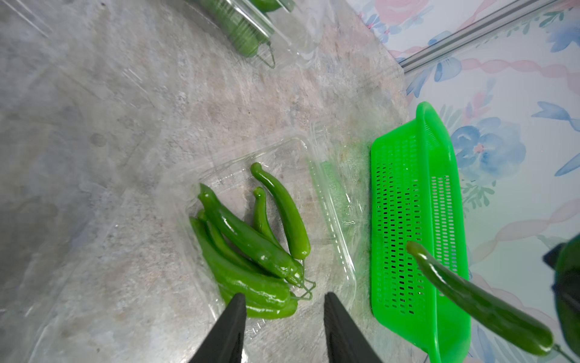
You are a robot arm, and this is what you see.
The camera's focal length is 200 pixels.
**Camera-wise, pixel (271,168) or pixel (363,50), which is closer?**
Pixel (271,168).

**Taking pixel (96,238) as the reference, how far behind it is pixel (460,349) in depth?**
20.1 cm.

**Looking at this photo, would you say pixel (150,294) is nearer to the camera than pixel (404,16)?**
Yes.

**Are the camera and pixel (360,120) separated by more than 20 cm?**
Yes.

